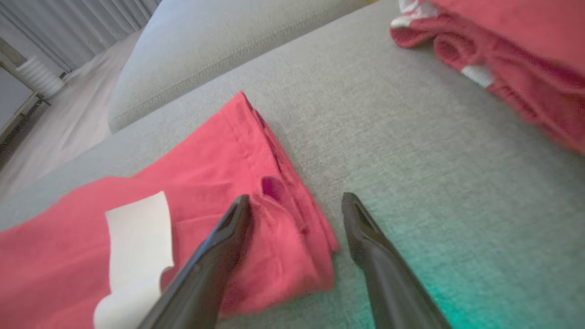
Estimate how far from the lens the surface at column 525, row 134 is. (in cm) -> 9.6
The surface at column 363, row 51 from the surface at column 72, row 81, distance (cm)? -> 347.5
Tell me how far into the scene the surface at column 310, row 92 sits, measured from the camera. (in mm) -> 160
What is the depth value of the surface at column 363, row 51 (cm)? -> 17.4
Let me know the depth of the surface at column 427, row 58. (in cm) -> 14.5
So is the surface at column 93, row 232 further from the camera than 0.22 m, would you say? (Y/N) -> N.
